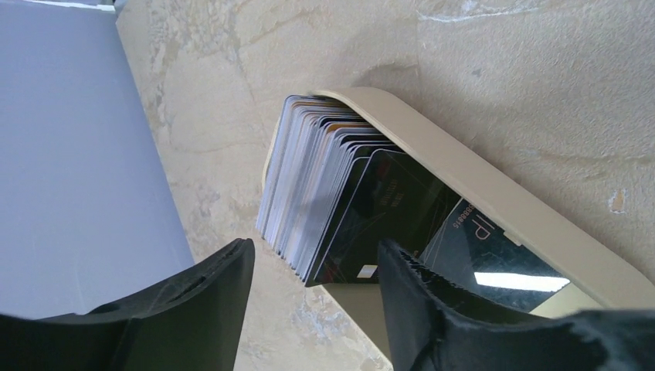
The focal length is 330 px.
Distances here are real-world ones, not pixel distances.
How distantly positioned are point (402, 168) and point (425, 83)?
50 mm

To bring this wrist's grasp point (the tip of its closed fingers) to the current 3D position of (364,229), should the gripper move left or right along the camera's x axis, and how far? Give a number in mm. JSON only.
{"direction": "right", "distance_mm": 22}

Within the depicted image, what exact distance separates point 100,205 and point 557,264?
0.464m

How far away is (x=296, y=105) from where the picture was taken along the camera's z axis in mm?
144

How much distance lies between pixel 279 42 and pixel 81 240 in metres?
0.350

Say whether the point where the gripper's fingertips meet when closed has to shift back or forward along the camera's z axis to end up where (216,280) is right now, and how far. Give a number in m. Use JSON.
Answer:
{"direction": "back", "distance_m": 0.053}

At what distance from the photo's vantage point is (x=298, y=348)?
31.3 cm

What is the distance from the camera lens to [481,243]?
0.512 ft

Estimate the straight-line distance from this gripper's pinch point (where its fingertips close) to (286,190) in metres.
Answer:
0.030

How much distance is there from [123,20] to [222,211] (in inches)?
9.84

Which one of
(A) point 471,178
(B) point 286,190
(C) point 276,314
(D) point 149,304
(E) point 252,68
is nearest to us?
(D) point 149,304

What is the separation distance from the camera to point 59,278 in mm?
369

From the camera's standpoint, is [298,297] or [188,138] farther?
[188,138]

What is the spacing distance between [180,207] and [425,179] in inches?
13.81

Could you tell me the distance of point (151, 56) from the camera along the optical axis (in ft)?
1.146

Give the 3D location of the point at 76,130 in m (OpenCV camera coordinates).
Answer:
(-0.307, -0.070, 0.394)

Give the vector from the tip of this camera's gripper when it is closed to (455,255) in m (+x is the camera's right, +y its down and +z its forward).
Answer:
(0.070, 0.009, 0.019)

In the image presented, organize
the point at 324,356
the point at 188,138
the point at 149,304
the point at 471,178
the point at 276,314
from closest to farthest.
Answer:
the point at 149,304 < the point at 471,178 < the point at 324,356 < the point at 276,314 < the point at 188,138

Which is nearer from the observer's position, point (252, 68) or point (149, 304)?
point (149, 304)

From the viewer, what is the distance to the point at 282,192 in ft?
0.532

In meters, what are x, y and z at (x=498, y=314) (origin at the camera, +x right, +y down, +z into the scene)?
(0.033, 0.025, 0.066)

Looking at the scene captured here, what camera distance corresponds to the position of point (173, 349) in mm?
70

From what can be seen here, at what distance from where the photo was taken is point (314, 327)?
283 mm

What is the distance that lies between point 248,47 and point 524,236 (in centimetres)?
21.6

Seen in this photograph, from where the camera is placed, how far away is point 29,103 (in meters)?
0.367

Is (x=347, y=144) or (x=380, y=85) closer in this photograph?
(x=347, y=144)

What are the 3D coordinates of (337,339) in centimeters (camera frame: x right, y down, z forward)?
(0.4, 12.2, 26.7)
